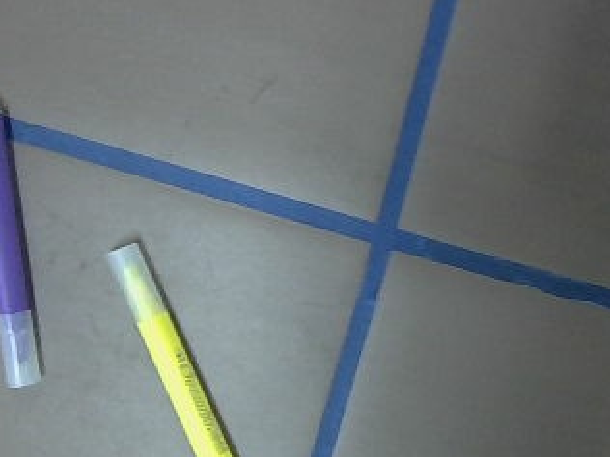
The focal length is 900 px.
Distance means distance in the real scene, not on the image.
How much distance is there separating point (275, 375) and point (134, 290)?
78mm

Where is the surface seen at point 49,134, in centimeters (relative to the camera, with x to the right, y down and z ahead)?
(-11.8, -4.3, 42.6)

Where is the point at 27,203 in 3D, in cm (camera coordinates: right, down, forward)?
(-12.9, -1.1, 43.0)

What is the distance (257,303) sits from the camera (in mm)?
427

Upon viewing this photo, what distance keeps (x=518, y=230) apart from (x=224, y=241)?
13.8 cm

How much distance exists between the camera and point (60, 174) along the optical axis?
42.8 centimetres

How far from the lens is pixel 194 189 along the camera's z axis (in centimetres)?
42.3

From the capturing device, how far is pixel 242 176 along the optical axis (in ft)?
1.383

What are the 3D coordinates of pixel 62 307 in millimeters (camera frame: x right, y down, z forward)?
(-116, 38, 435)

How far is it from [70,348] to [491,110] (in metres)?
0.229

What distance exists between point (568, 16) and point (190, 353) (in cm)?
23.5

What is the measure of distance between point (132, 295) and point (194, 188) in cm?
5.8

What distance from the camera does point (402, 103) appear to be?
1.353 feet

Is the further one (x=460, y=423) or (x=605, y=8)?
(x=460, y=423)

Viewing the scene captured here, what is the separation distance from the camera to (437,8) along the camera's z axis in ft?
1.335

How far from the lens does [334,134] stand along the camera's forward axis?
416mm

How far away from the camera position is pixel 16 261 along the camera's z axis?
42.5 cm

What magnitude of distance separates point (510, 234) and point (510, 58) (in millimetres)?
80

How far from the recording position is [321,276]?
0.424 meters
